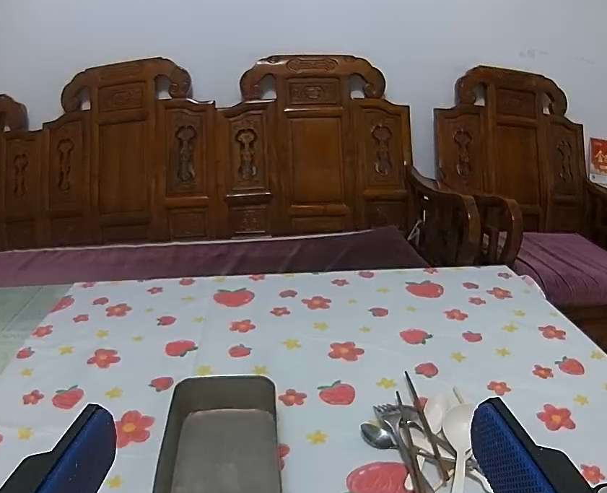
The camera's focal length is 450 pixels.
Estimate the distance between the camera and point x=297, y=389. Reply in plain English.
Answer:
Estimated at 58.1 cm.
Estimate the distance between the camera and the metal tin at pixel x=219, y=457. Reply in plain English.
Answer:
Estimated at 45.5 cm.
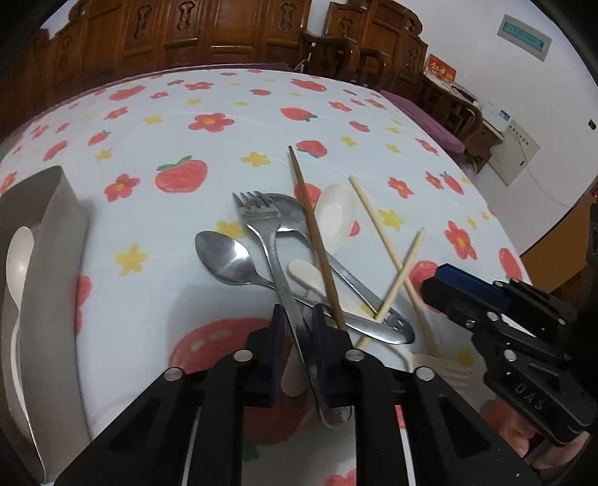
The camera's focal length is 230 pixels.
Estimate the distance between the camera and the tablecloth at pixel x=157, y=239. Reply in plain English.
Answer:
Estimated at 14.0 cm.
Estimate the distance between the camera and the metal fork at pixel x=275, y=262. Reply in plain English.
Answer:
Estimated at 14.6 cm.
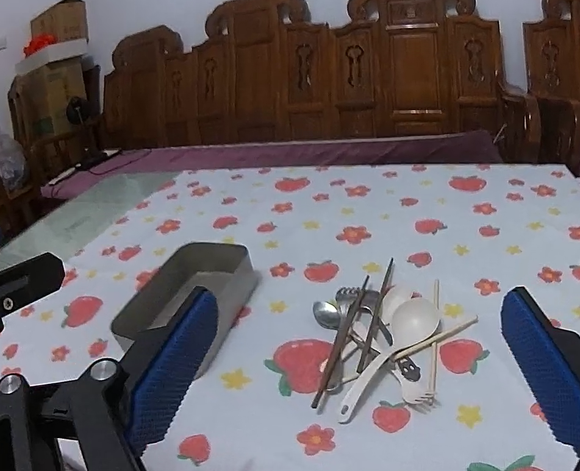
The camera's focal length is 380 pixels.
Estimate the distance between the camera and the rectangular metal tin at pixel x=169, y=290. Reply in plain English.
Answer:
Estimated at 53.0 cm.
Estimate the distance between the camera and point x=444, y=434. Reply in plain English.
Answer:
Estimated at 28.3 cm.
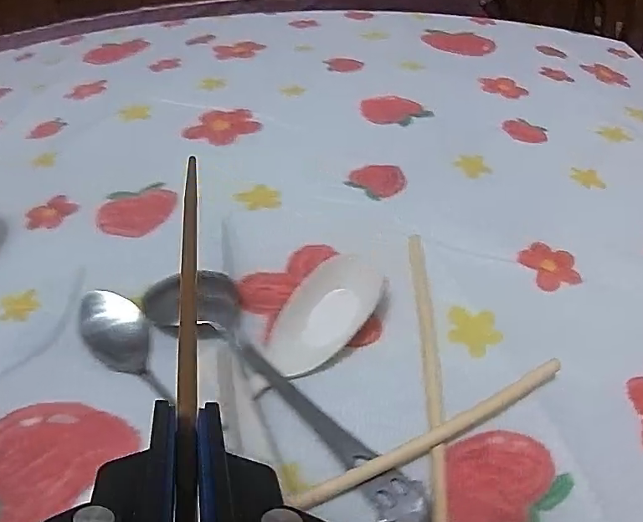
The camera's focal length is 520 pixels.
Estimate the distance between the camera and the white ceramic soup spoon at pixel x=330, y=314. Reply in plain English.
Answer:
Estimated at 21.0 cm.
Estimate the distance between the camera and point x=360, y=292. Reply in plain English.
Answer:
Estimated at 21.4 cm.
